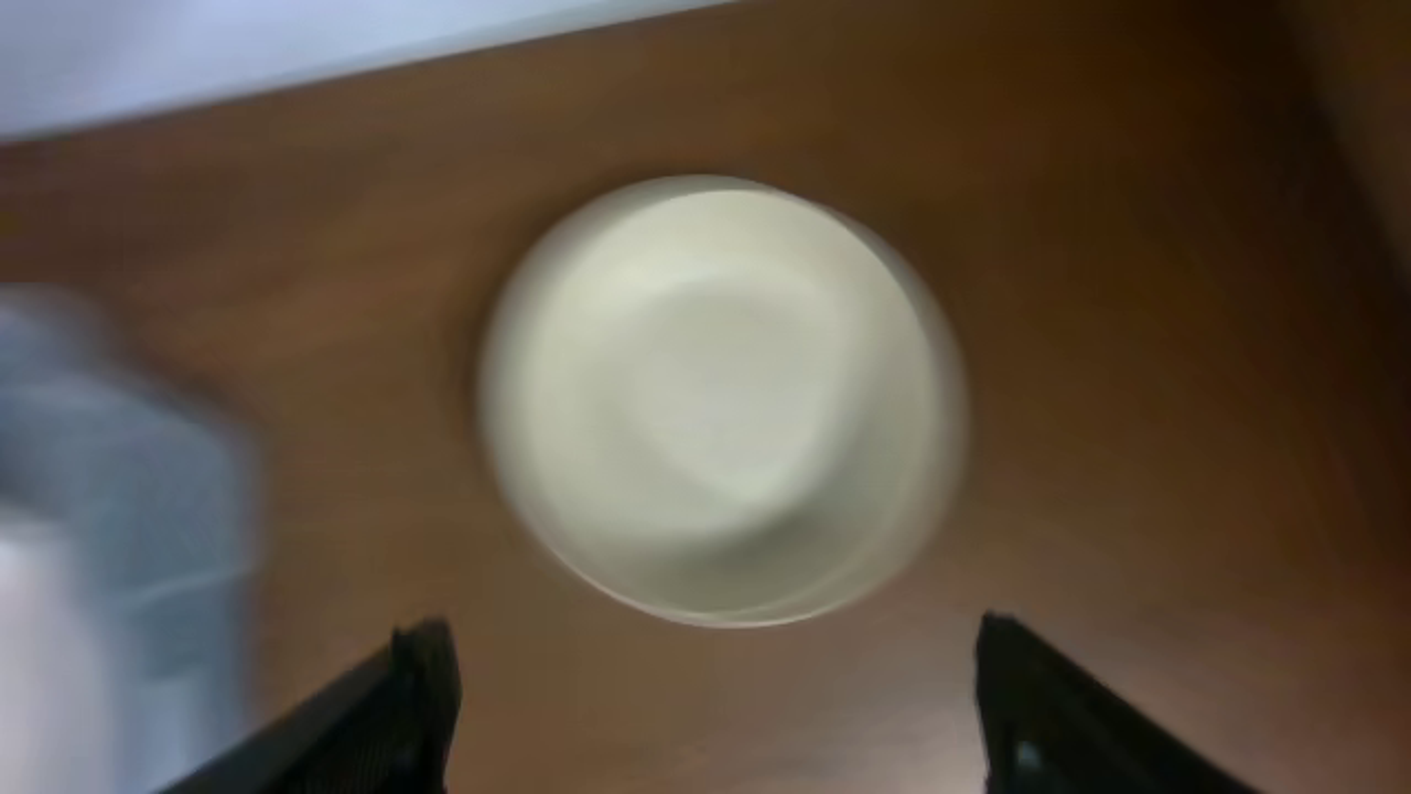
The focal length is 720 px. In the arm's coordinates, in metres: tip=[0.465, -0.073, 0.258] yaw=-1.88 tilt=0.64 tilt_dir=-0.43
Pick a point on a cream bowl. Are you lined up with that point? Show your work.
Cream bowl: at (726, 398)
Where the gripper would land, going straight down: (652, 576)
Offset right in the image: about 0.036 m
Offset up in the image: about 0.091 m
Image right, in the arm's axes = (cos(yaw), sin(yaw)) = (cos(-1.88), sin(-1.88)) = (-0.304, -0.953)
Image up, in the arm's axes = (-sin(yaw), cos(yaw)) = (0.953, -0.304)
Move = offset right * image right + offset up * image up = 0.036 * (-0.304, -0.953) + 0.091 * (0.953, -0.304) = (0.076, -0.062) m
Goal = tip + move = (0.465, -0.073) + (0.076, -0.062) = (0.541, -0.135) m
Distance to move = sqrt(0.076^2 + (-0.062)^2) = 0.098 m
Lined up (within 0.02 m)? 0.098 >= 0.02, so no
